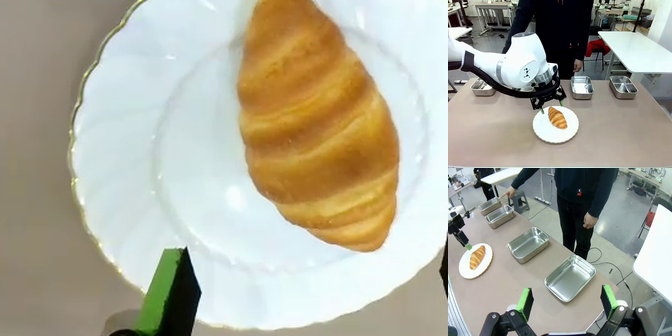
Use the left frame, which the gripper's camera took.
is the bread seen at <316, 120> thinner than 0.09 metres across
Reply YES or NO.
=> YES
